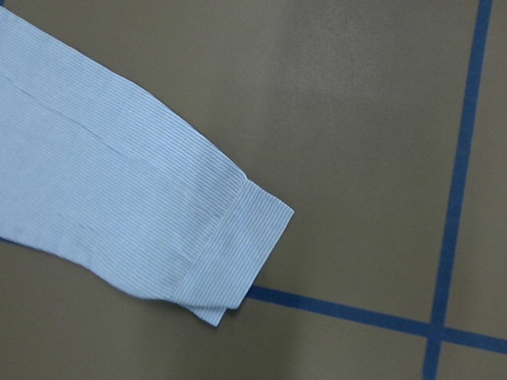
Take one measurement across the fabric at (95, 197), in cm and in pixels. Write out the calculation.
Real size ≈ 14.4 cm
Edge pixels: (61, 257), (154, 97)
Size in the image = √((154 − 61)² + (257 − 97)²) = 185 px
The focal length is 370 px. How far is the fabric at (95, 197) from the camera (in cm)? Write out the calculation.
Depth = focal length × real size / size in the image = 370 × 14.4 / 185 = 28.8 cm
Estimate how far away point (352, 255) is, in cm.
27.0
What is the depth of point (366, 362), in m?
0.26
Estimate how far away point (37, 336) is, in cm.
28.1
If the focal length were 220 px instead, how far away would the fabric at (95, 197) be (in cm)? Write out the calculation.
Depth = focal length × real size / size in the image = 220 × 14.4 / 185 = 17.1 cm
